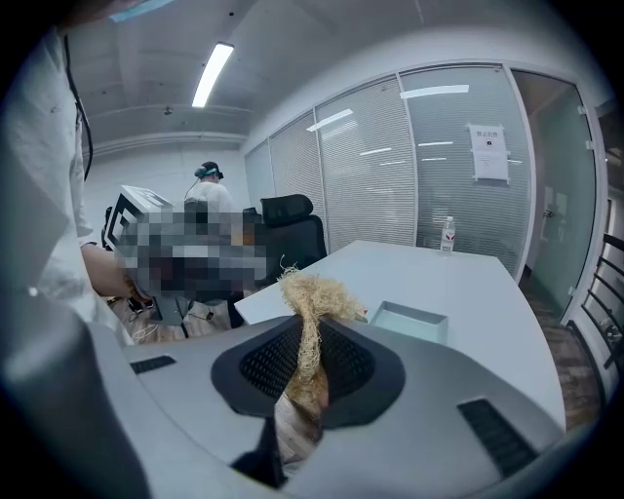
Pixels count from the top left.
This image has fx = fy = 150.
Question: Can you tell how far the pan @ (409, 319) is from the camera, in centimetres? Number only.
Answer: 33.5

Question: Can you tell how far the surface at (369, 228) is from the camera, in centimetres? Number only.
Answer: 148.5

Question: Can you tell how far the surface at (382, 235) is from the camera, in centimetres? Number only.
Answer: 141.0

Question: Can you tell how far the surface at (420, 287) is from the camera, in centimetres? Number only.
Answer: 45.9

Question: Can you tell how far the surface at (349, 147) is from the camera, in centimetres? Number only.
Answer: 134.3

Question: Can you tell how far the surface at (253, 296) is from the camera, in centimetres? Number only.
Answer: 51.8

